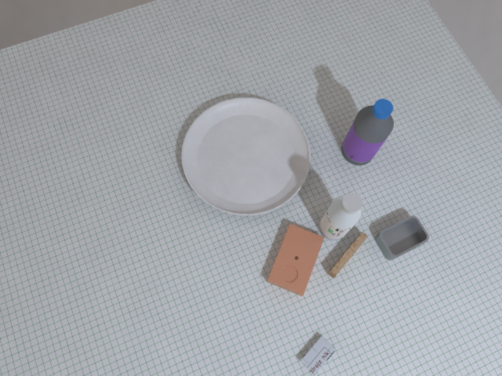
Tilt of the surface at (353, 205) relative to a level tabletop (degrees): 0 deg
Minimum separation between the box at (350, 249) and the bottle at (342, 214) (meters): 0.018 meters
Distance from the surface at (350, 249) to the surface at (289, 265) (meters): 0.108 meters
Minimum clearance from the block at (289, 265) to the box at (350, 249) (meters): 0.027 meters
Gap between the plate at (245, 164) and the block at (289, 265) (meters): 0.034 meters
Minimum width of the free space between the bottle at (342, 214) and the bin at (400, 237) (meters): 0.052 meters
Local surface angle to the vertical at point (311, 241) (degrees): 90 deg
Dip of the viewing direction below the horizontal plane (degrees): 70 deg
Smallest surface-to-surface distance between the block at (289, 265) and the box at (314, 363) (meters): 0.069 meters
